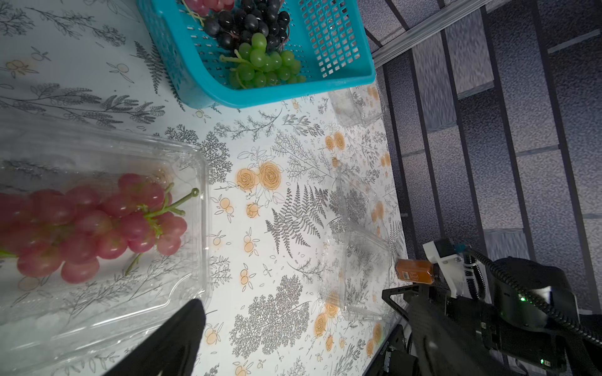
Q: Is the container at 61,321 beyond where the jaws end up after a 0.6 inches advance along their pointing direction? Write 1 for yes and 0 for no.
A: 1
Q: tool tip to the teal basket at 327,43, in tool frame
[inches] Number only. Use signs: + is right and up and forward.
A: [2, 5, 16]
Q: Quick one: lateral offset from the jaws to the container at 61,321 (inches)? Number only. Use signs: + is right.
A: -7
